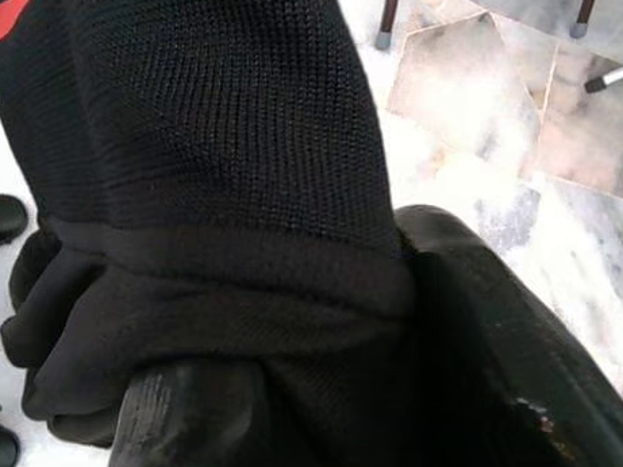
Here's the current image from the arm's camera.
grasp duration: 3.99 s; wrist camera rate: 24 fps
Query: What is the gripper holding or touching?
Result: Black fabric with a ribbed section
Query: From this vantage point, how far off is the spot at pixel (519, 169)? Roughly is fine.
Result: Approximately 40 in.
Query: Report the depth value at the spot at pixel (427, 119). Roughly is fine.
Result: Approximately 38 in.
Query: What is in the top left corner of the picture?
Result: It is a small patch of something red, only partly in view.
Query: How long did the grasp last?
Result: 3.99 s
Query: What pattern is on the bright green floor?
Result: The floor isn't green; it's pale and marbled.
